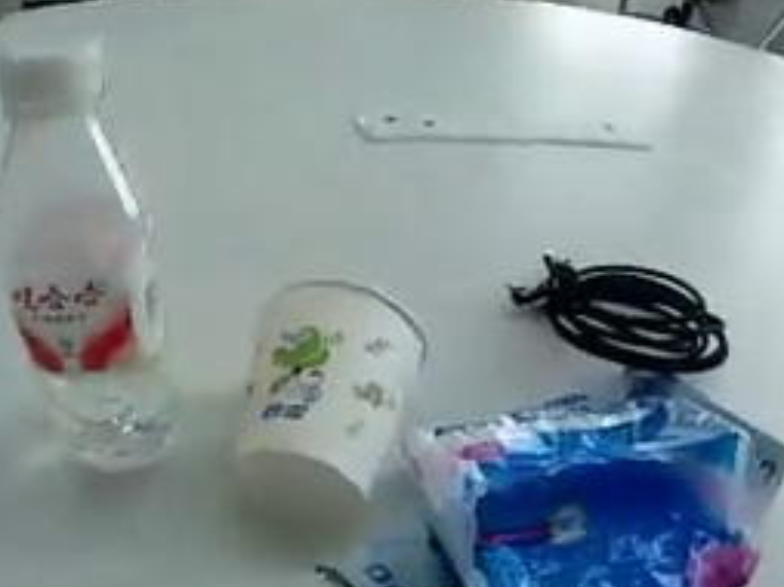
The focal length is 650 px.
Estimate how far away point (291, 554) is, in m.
0.25
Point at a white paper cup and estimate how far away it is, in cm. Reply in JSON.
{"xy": [334, 363], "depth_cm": 24.2}
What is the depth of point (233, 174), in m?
0.45
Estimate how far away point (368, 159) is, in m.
0.48
